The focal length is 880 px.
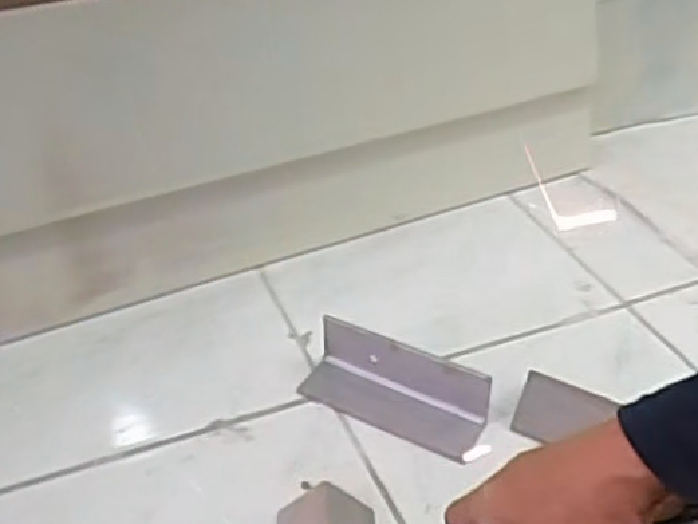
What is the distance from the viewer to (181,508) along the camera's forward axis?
2.139 feet

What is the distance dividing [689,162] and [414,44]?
0.343m

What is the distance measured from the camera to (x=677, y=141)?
1.026m

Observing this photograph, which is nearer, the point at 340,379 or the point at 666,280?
the point at 340,379

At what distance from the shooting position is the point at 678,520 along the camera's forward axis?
1.482ft

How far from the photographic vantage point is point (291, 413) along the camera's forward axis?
72.2cm

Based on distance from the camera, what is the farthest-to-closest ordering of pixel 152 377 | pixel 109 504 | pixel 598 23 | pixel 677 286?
1. pixel 598 23
2. pixel 677 286
3. pixel 152 377
4. pixel 109 504

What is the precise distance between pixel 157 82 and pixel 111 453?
13.01 inches

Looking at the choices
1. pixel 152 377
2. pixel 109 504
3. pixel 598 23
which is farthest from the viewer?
pixel 598 23

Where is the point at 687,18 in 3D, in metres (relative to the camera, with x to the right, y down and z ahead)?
(0.380, -0.275, 1.001)

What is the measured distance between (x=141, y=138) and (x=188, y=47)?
0.308 feet

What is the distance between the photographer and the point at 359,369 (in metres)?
0.753

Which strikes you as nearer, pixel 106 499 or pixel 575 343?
pixel 106 499

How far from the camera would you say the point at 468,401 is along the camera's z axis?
70.2 cm

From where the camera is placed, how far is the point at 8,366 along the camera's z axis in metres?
0.762

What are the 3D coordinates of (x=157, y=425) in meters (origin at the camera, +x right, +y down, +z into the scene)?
(-0.154, 0.131, 0.708)

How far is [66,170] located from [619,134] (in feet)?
2.068

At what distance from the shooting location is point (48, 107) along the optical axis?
0.751m

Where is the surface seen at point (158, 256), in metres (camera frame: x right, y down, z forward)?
(-0.183, -0.005, 0.838)

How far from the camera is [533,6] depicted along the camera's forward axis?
3.030 ft

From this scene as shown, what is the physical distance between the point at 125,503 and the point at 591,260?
19.13 inches

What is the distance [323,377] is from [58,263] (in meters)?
0.266

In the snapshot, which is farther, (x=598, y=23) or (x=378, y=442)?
(x=598, y=23)
